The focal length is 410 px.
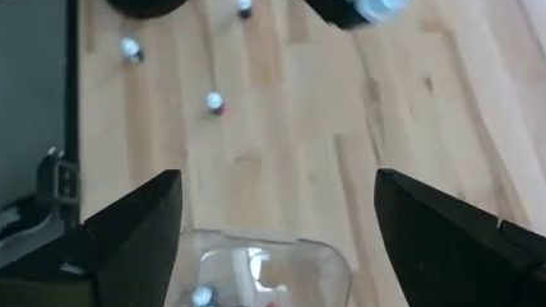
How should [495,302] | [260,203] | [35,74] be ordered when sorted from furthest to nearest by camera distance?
[35,74]
[260,203]
[495,302]

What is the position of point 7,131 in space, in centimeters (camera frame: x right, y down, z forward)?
(-95.0, -7.6, 142.1)

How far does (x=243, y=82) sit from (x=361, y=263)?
0.840 ft

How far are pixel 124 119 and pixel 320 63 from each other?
0.262 metres

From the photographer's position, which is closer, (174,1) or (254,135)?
(254,135)

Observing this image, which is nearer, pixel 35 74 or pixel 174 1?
pixel 174 1

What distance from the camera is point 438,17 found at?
20.84 inches

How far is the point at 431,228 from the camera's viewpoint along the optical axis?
3.50 inches

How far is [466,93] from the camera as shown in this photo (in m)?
0.504

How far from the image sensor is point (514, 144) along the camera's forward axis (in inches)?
19.13

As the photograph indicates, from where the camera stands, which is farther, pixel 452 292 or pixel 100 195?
pixel 100 195

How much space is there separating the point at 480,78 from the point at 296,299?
0.338 m

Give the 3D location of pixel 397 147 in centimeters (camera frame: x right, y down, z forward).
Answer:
(14.4, -0.8, 49.4)

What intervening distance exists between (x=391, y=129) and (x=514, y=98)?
0.149m

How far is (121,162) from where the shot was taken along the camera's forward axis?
510 mm

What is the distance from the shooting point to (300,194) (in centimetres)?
48.9

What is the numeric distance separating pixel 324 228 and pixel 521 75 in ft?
0.979

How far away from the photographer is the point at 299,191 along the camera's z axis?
49.0 centimetres

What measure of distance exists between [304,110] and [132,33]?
262 millimetres

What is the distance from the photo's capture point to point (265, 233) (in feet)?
1.577

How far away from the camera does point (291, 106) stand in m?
0.514

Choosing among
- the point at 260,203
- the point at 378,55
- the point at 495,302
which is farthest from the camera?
the point at 378,55

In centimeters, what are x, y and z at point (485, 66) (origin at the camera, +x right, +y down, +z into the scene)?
(25.7, -10.6, 51.0)
